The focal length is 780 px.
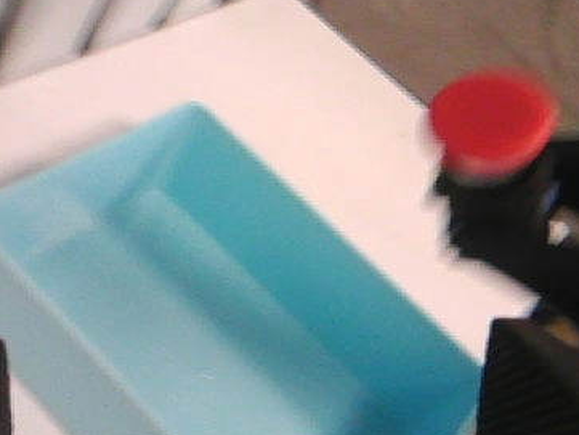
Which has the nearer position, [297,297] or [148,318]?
[148,318]

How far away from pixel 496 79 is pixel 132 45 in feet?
2.071

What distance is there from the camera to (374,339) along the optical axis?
0.641 meters

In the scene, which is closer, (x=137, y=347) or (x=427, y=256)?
(x=137, y=347)

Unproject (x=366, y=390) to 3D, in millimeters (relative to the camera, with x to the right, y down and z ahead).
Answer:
(64, 144, 666)

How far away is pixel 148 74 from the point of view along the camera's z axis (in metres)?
0.788

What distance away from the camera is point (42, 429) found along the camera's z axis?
0.522 metres

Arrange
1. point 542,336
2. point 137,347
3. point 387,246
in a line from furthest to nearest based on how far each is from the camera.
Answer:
point 387,246 → point 137,347 → point 542,336

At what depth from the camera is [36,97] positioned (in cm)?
69.9

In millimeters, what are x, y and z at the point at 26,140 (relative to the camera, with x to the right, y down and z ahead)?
(-224, -66, 663)

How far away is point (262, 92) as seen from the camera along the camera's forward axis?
86.5 centimetres

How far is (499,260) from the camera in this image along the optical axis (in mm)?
262

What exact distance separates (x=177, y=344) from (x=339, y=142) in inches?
13.85

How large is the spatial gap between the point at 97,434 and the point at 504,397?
0.435 metres

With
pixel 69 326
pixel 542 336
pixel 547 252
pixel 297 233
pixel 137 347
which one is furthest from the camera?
pixel 297 233

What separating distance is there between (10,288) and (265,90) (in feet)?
1.495

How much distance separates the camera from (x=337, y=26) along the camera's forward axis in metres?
1.050

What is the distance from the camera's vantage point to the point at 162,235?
66.6 centimetres

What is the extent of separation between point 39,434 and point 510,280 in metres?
0.367

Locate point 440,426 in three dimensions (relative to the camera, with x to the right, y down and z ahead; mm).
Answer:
(116, 160, 620)

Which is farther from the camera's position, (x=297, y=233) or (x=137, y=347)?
(x=297, y=233)

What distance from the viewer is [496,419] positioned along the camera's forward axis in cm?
10.9

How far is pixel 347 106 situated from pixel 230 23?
170 millimetres
